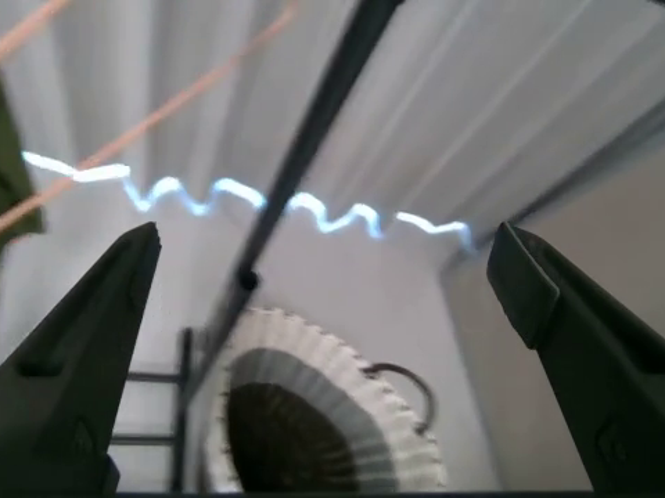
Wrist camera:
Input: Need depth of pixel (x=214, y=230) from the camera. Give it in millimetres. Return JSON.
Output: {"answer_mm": 1316}
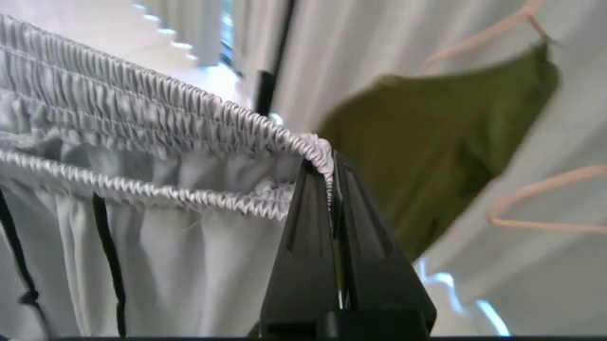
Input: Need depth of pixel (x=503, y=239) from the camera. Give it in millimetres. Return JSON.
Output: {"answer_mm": 1046}
